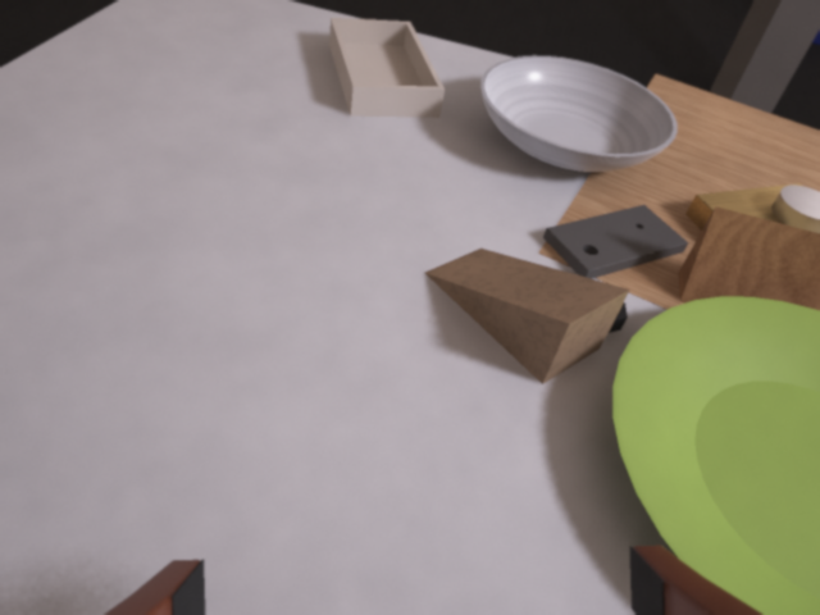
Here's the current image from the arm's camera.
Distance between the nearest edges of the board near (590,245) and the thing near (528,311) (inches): 1.3 inches
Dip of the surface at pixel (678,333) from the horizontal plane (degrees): 23 degrees
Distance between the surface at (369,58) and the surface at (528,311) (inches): 12.6 inches
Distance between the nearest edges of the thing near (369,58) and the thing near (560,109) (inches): 1.1 inches
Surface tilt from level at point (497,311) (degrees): 90 degrees
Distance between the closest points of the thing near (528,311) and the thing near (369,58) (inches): 5.9 inches
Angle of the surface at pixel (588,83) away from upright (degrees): 36 degrees
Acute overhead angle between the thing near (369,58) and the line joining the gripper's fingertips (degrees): 79 degrees
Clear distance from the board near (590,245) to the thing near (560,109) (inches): 1.1 inches
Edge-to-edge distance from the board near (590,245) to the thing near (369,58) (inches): 5.7 inches
